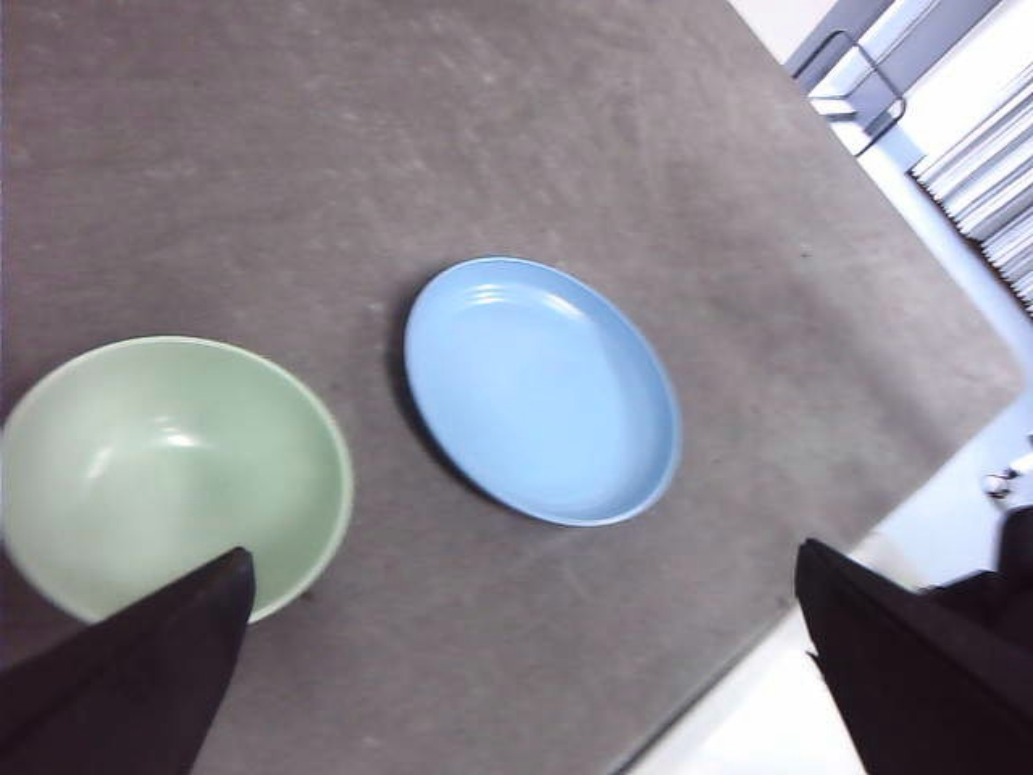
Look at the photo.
Prompt: Panning which way, right or left, would be a mistake if you want the green bowl located at (163, 452) centred in the shot?
Options: right | left
Response: right

Prompt: Is it true that the part of the green bowl located at (163, 452) is anywhere but the left half of the image?
Options: yes | no
Response: no

